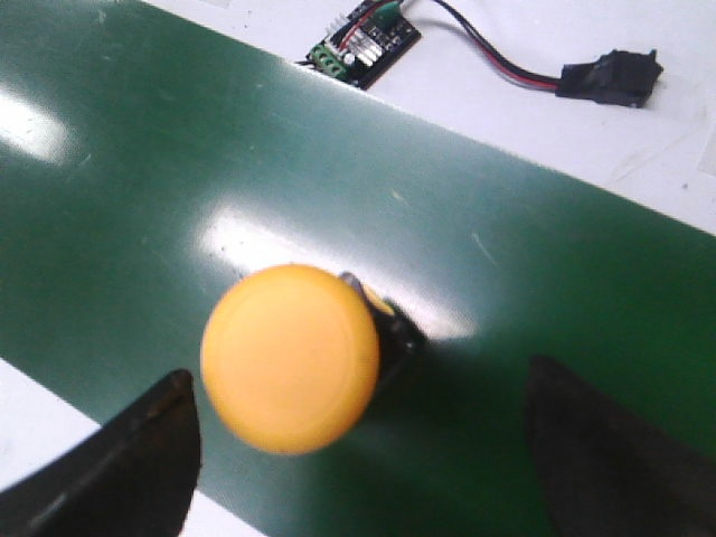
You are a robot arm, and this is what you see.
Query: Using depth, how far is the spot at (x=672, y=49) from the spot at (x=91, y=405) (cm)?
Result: 28.9 cm or so.
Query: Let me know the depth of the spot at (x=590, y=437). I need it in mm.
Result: It's roughly 87 mm from the lens.
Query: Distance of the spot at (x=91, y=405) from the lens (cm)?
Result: Close to 19.9 cm.
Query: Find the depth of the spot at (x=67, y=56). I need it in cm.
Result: 22.9 cm or so.
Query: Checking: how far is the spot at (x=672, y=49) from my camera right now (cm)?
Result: It's about 25.6 cm away.
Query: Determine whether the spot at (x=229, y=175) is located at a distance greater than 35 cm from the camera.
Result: No.
